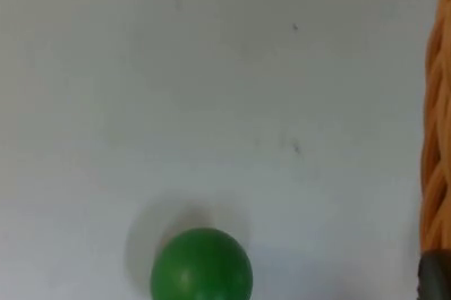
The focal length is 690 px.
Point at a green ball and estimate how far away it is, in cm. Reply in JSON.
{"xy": [202, 270], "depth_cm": 27.8}
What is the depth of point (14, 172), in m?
0.27
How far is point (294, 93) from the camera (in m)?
0.34
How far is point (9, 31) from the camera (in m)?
0.27
